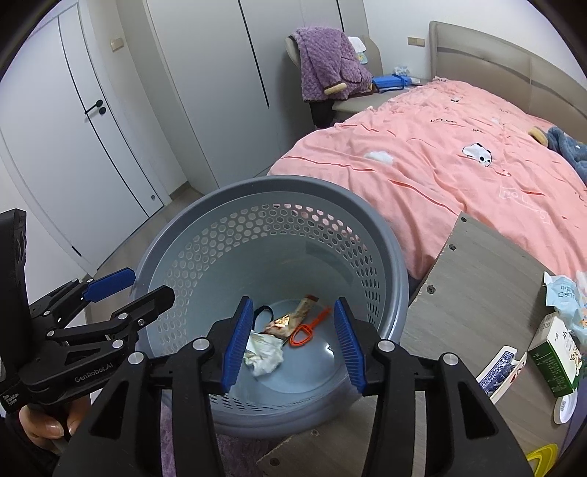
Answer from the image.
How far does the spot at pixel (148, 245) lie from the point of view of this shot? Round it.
129 cm or so.
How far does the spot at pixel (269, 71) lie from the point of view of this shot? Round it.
106 cm or so.
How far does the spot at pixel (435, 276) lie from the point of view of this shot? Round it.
17 cm or so.
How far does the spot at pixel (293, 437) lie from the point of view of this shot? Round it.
11 cm or so.
